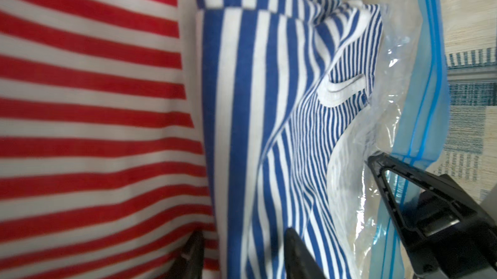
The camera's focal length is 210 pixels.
Which way should the end effector shift to line up with the red-and-white striped garment seen at 65,1, left or right?
1. left
2. right
1
